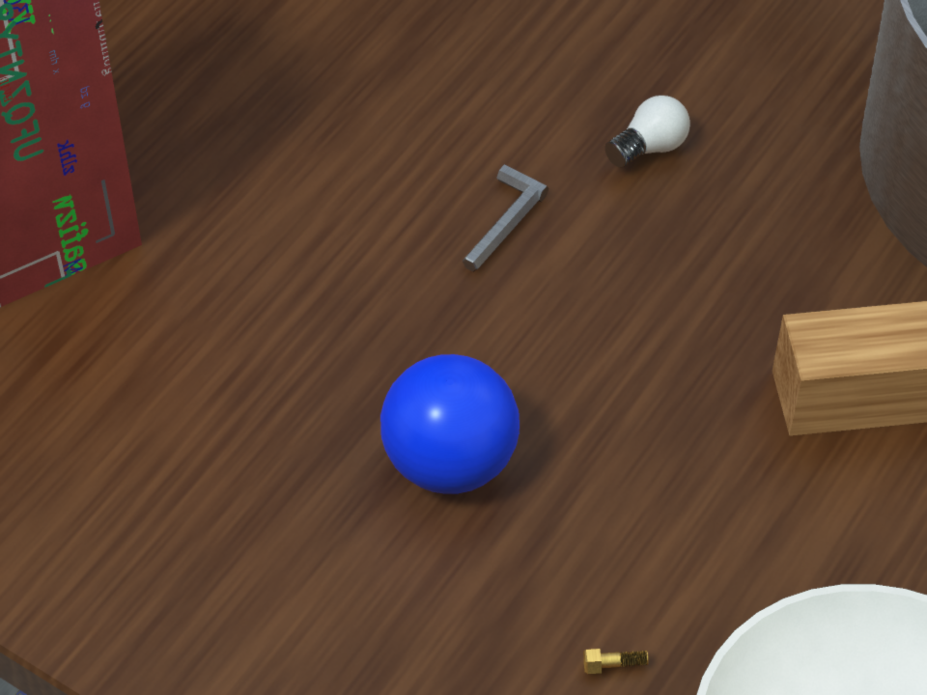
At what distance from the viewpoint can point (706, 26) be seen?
1.06 metres

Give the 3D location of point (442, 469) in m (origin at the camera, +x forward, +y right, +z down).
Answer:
(0.856, -0.008, 0.049)

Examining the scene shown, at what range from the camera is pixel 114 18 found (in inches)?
41.81

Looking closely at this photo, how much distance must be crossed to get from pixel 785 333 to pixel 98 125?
11.83 inches

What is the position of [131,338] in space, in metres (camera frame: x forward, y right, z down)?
(0.940, -0.145, -0.004)

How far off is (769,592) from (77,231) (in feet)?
1.10

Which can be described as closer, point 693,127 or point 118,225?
point 118,225

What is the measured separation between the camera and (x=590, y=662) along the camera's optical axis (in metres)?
0.83

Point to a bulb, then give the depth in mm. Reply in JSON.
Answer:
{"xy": [650, 130], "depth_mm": 989}

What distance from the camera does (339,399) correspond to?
920 mm

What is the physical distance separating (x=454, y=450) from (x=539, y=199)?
177 millimetres

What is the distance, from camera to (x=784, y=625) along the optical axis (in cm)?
82.8

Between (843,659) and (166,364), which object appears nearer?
(843,659)

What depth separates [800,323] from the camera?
895mm

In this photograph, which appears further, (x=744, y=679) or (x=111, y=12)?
(x=111, y=12)

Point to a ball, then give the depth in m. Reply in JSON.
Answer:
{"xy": [449, 424], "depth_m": 0.849}

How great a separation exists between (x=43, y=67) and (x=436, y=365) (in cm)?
19.8

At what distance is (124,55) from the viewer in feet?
3.43

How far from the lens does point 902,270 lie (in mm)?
965
